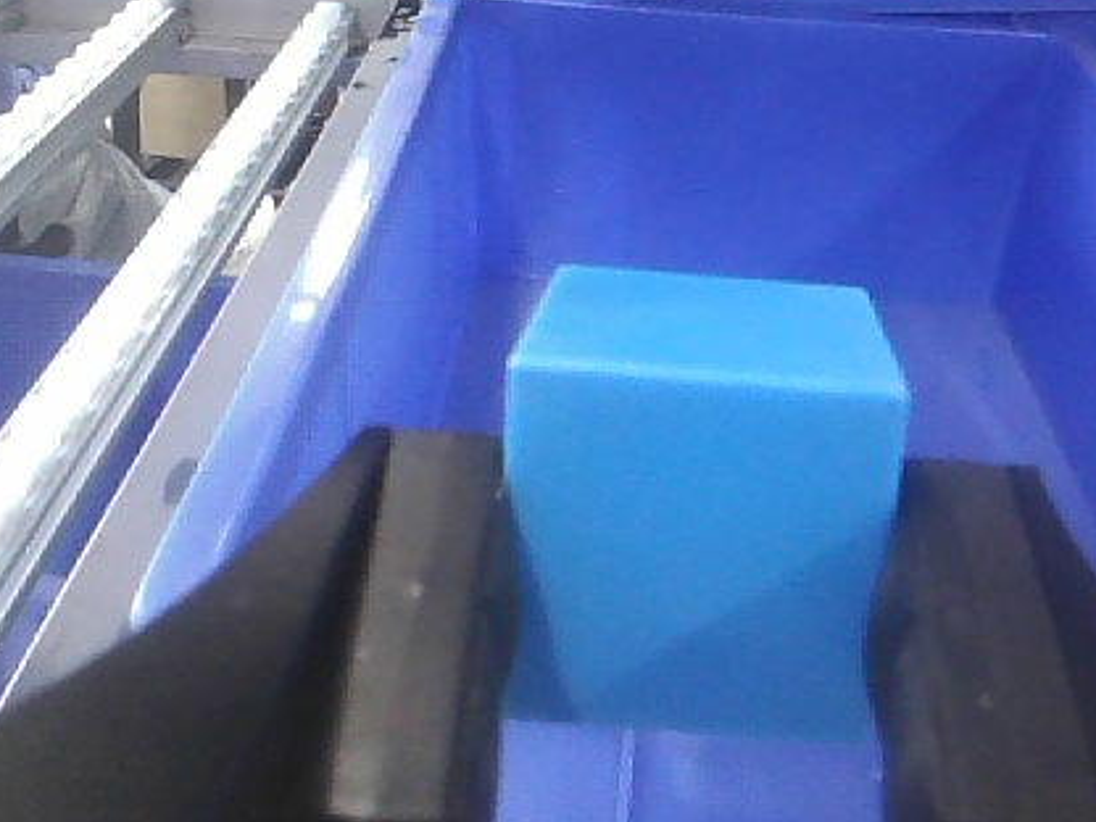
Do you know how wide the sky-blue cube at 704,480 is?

~3.3 centimeters

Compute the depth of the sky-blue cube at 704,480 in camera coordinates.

~11.1 centimeters

